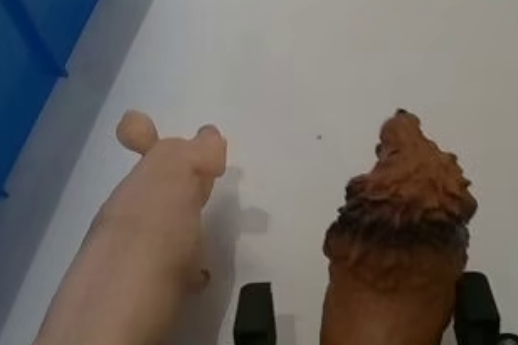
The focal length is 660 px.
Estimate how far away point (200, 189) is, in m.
0.173
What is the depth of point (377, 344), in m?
0.147
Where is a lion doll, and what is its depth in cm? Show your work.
Pixel: (391, 268)
Opposite edges: (329, 271), (452, 304)
Size in the image = √((452 − 329)² + (304 − 271)²) = 127 px
Actual size ≈ 3.0 cm
Depth = focal length × actual size / size in the image = 660 × 3.0 / 127 = 15.6 cm
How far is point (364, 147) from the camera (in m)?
0.227
